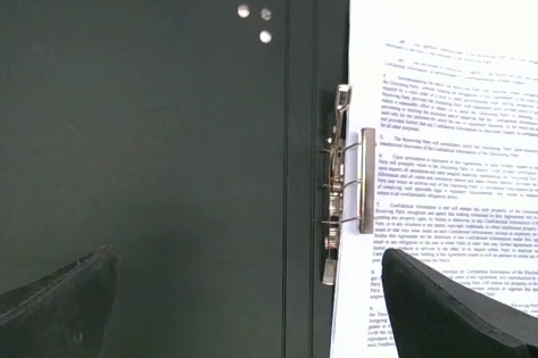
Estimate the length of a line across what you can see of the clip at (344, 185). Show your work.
True size: about 3.1 cm
Opposite edges: (325, 185), (373, 185)
Size in pixels = 373 - 325 = 48 px
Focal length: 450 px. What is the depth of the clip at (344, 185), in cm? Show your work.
Depth = focal length * true size / size in pixels = 450 * 3.1 / 48 = 29.1 cm
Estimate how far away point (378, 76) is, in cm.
31.3
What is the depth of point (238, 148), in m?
0.288
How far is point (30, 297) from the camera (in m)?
0.099
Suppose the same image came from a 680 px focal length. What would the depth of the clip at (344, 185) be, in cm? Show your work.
Depth = focal length * true size / size in pixels = 680 * 3.1 / 48 = 43.9 cm
